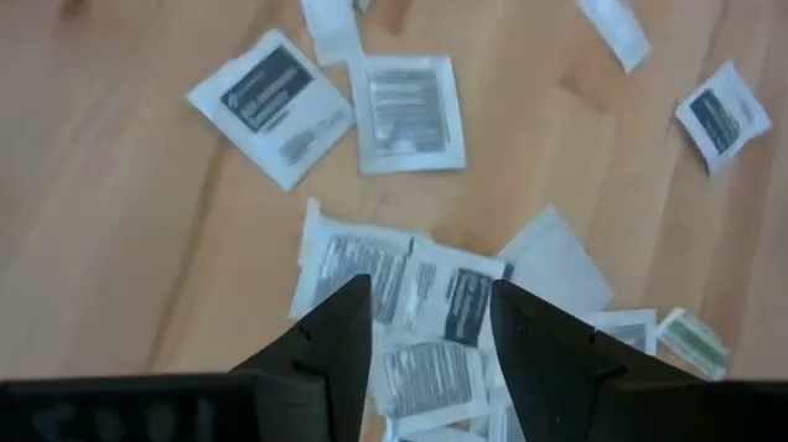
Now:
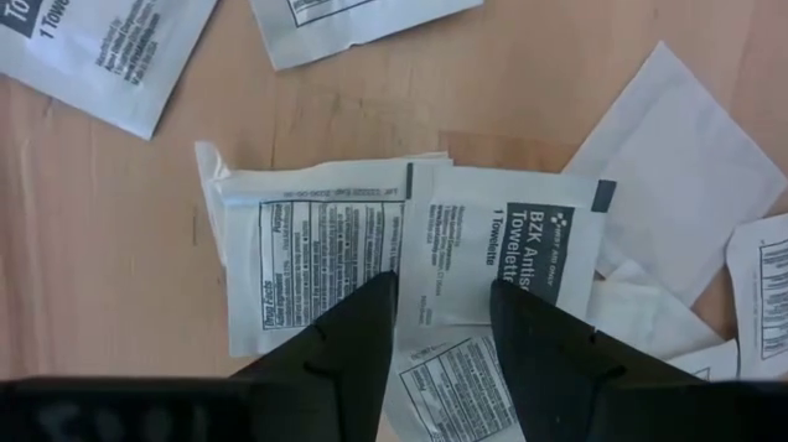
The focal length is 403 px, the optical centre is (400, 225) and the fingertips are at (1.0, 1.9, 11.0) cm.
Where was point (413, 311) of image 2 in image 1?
[401, 322]
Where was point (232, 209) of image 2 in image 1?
[315, 234]
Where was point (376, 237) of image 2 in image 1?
[387, 270]
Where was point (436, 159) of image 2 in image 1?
[427, 238]
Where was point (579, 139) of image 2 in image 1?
[503, 243]
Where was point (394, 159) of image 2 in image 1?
[406, 232]
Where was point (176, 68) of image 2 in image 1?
[311, 162]
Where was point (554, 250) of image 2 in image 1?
[480, 299]
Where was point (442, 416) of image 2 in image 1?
[402, 388]
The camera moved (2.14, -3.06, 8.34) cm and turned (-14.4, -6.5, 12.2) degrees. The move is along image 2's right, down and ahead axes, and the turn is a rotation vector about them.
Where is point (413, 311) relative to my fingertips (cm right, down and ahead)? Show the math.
Match in image 1: (401, 322)
Lens distortion: small
With the camera's turn undone = (401, 322) rotated by (14.4, 6.5, -12.2) degrees = (456, 213)
Parallax in y = 213 - 311 = -98 px
Pixels from centre = 213 - 225 = -12 px
Depth = (focal length · move down - pixels from centre · move ahead) / parallax = (403 · (-3.06) - (-12) · 8.34) / (-98) = (-1233.18 - (-100.08)) / (-98) = -1133.1 / (-98) = 11.6 cm
Right of the camera = (x - centre x) · depth / focal length = (413 - 400) · 11.6 / 403 = 0.4 cm
Down from the camera = (y - centre y) · depth / focal length = (311 - 225) · 11.6 / 403 = 2.5 cm
From the fingertips = (right, down, depth) - fingertips = (0.4, 2.5, 11.6) - (1.0, 1.9, 11.0) = (-0.6, 0.6, 0.6) cm
Would closing now pinch that exact spot? yes
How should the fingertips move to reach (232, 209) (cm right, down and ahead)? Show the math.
Match in image 1: (315, 234)
Lens distortion: small
With the camera's turn undone = (315, 234) rotated by (14.4, 6.5, -12.2) degrees = (353, 146)
Parallax in x = 353 - 232 = 121 px
Pixels from centre = 353 - 400 = -47 px
Depth = (focal length · move right - pixels from centre · move ahead) / parallax = (403 · 2.14 - (-47) · 8.34) / 121 = (862.42 - (-391.98)) / 121 = 1254.4 / 121 = 10.4 cm
Right of the camera = (x - centre x) · depth / focal length = (232 - 400) · 10.4 / 403 = -4.3 cm
Down from the camera = (y - centre y) · depth / focal length = (209 - 225) · 10.4 / 403 = -0.4 cm
From the fingertips = (right, down, depth) - fingertips = (-4.3, -0.4, 10.4) - (1.0, 1.9, 11.0) = (-5.3, -2.3, -0.6) cm
Would closing now pinch that exact spot? no
